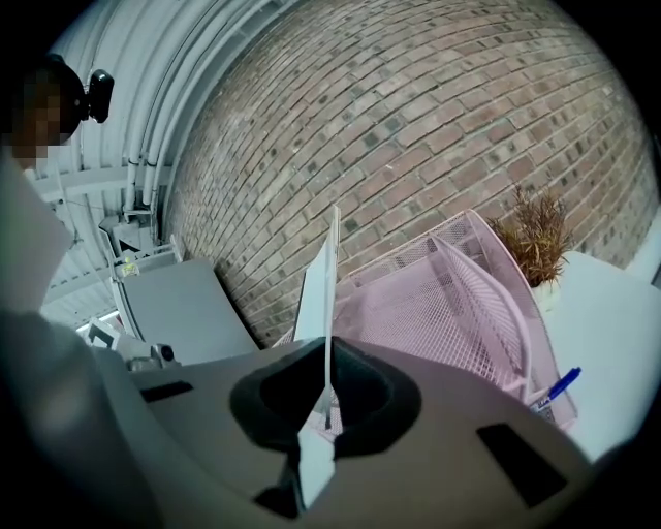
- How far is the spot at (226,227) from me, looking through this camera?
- 0.719 metres, roughly.
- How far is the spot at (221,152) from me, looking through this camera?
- 0.612 metres, roughly.
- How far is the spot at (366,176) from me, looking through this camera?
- 0.404 metres, roughly.
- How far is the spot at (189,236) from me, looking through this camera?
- 0.962 metres, roughly.
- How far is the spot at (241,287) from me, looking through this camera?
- 0.793 metres, roughly.
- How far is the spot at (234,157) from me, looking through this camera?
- 0.581 metres, roughly.
